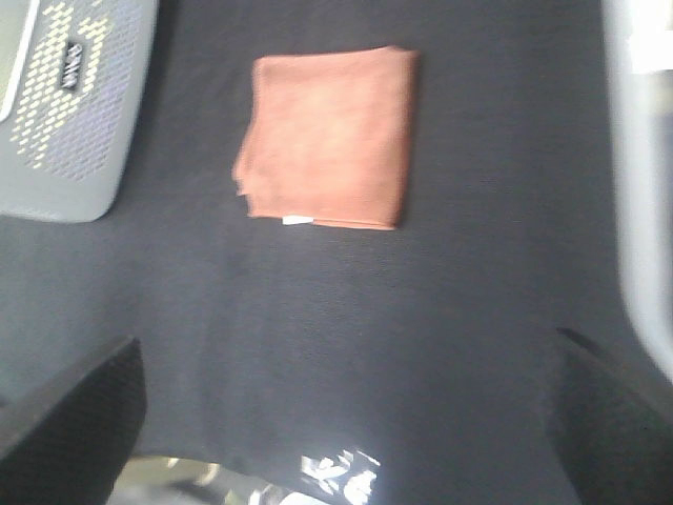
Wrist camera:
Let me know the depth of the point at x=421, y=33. about 18.4 inches
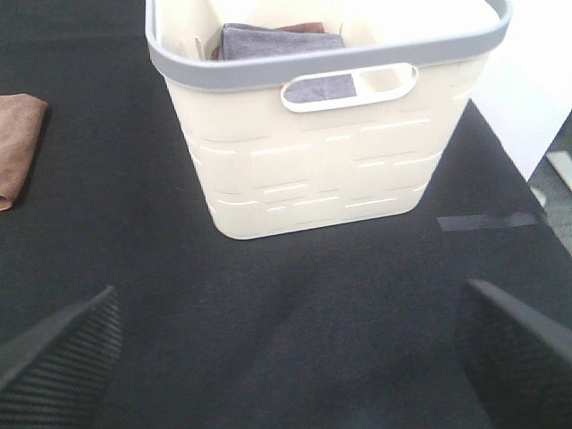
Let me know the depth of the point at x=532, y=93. about 33.0 inches
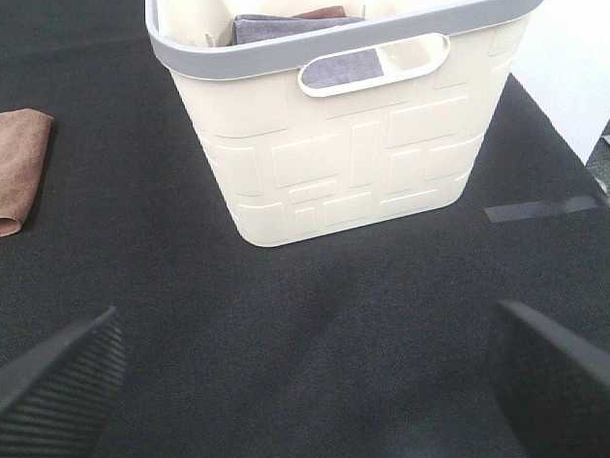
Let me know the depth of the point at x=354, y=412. about 13.5 inches
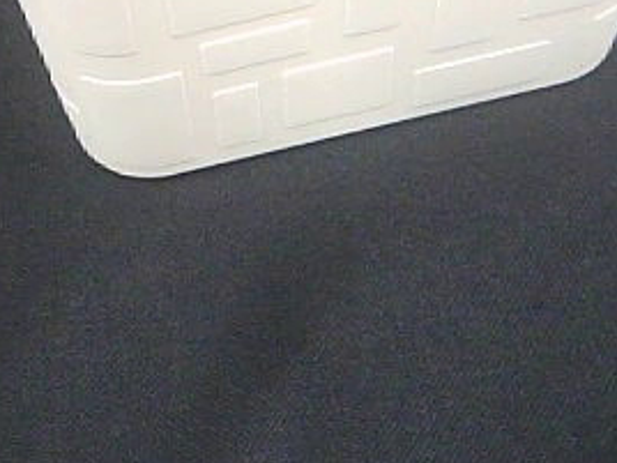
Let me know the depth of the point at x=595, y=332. about 15.6 inches
